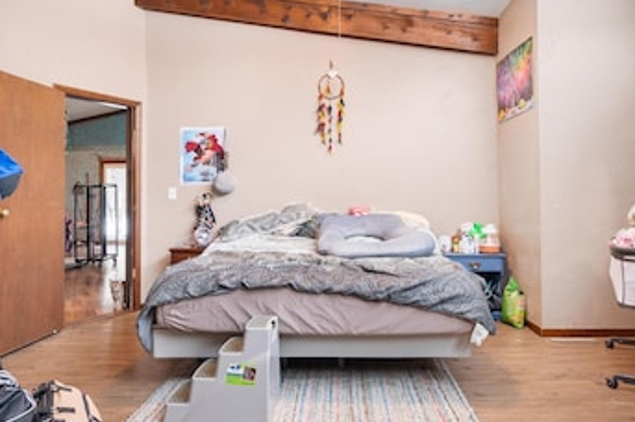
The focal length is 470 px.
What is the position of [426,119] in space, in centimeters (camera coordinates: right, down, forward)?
(99, -84, 427)

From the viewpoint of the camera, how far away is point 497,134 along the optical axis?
421 centimetres

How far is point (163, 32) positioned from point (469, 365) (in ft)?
12.6

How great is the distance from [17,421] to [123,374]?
150cm

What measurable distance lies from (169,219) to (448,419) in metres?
3.14

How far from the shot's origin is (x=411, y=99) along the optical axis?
4.27 meters

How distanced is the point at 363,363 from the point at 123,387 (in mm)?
1356

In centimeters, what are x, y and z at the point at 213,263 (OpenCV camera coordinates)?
(-56, 28, 253)

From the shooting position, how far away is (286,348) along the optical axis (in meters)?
2.38

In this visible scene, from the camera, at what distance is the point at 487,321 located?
2.30 m

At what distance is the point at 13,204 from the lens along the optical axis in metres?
3.07

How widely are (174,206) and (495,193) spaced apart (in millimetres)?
2957

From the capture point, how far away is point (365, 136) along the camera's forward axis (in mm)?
4310

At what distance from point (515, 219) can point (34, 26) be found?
13.1 feet

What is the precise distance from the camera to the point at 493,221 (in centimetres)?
424

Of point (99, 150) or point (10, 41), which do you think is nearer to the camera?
point (10, 41)

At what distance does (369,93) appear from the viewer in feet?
14.1

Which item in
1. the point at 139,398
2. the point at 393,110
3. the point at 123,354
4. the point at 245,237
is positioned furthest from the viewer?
the point at 393,110

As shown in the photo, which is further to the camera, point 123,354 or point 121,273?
point 121,273

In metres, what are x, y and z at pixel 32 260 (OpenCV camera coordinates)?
(-2.01, 0.34, 3.26)

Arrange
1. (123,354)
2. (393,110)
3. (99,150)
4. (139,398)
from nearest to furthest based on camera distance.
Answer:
(139,398) → (123,354) → (393,110) → (99,150)

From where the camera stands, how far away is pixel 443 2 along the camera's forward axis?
12.9ft

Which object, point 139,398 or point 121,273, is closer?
point 139,398
